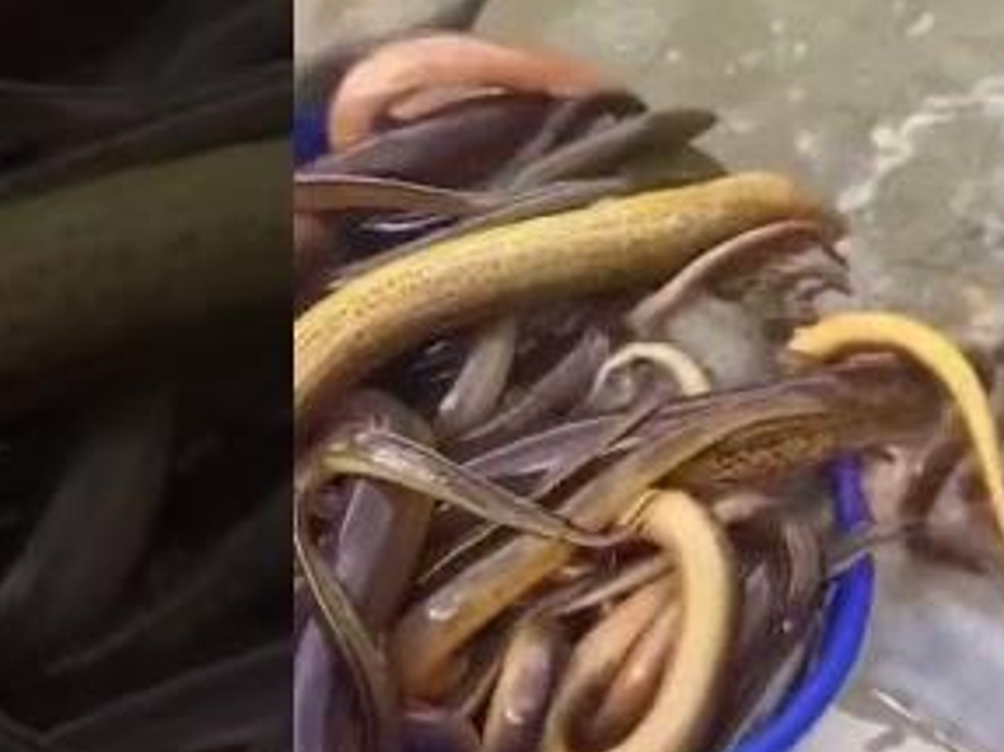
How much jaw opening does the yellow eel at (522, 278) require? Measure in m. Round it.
0.04
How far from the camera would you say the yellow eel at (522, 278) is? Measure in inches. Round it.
74
